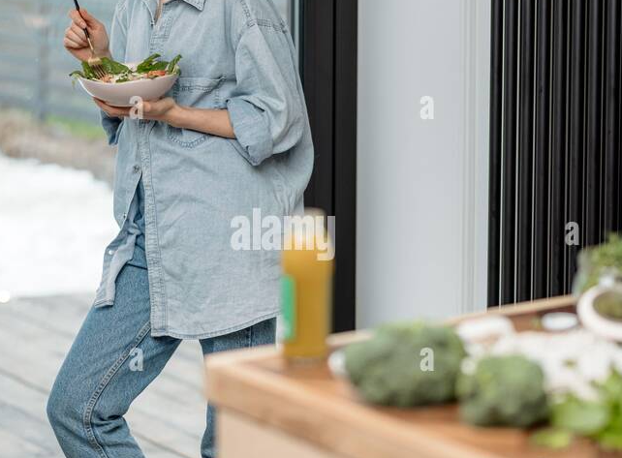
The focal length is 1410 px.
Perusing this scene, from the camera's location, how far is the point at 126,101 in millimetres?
2639

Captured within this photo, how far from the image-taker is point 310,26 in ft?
11.0

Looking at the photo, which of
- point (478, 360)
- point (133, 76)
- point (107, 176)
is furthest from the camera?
point (107, 176)

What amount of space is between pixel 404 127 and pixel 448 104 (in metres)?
0.14

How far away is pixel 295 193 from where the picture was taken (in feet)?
9.46

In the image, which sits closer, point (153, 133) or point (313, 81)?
point (153, 133)

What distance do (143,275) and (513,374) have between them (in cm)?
150

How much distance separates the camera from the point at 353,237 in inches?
137

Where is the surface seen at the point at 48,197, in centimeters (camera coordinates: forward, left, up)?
(306, 57, 7)

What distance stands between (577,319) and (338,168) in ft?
5.22

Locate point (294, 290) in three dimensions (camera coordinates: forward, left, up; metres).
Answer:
(1.68, 0.02, -0.07)

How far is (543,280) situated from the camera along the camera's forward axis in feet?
10.6

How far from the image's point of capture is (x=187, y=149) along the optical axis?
278 cm

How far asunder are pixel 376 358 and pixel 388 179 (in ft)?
6.52

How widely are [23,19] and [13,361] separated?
728 mm

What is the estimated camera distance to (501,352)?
1.52 meters

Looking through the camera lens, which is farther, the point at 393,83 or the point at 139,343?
the point at 393,83

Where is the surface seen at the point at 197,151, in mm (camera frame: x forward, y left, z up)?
(2775, 224, 152)

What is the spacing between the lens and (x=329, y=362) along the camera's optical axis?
5.41ft

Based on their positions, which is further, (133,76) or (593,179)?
(593,179)

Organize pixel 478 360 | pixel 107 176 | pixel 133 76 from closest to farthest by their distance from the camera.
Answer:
pixel 478 360 < pixel 133 76 < pixel 107 176

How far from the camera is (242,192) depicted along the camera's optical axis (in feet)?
9.18

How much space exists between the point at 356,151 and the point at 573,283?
0.62 m
